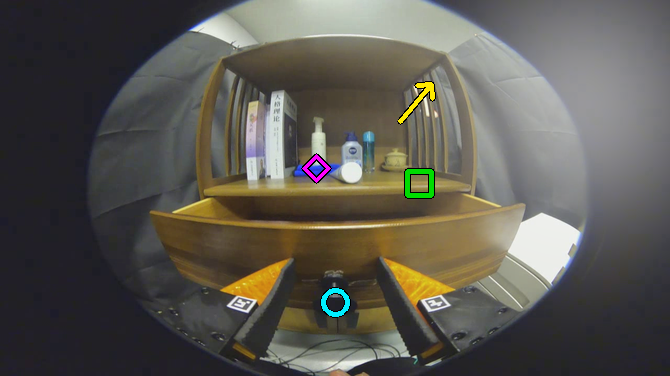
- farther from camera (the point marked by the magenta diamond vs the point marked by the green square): the point marked by the magenta diamond
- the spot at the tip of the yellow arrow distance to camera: 351 millimeters
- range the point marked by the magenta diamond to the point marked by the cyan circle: 380 millimeters
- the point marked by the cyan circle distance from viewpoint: 109 millimeters
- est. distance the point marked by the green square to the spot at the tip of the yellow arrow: 392 millimeters
